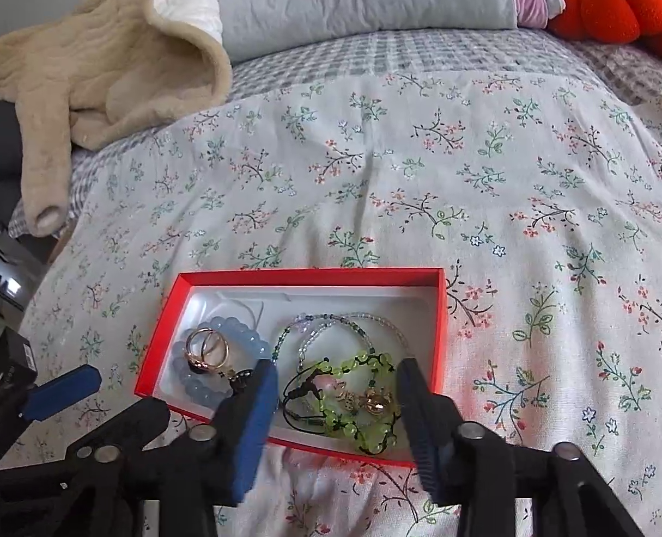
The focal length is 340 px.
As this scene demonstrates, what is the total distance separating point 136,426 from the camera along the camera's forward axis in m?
0.08

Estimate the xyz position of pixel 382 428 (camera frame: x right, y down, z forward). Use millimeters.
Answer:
(21, 67, 128)

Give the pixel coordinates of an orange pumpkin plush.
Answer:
(627,3)

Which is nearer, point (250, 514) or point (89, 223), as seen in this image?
point (250, 514)

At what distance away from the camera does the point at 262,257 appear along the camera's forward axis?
28.0 centimetres

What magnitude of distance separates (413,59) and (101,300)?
50.0cm

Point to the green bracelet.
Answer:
(349,395)

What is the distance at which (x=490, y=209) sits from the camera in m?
0.24

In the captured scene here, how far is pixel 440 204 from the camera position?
0.26 metres

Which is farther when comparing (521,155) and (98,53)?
(98,53)

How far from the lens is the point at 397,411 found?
0.13m

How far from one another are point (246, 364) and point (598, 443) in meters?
0.21

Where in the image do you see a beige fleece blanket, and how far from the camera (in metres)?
(93, 68), 0.623 metres

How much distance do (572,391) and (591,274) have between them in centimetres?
8.4

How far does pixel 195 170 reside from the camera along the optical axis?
0.43 meters

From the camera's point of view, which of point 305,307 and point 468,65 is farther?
point 468,65

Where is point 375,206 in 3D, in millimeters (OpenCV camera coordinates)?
(37, -52, 275)

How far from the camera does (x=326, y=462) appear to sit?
6.60 inches

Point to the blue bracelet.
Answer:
(218, 329)

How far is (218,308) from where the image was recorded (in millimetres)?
219

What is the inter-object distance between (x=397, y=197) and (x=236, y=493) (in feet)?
0.85
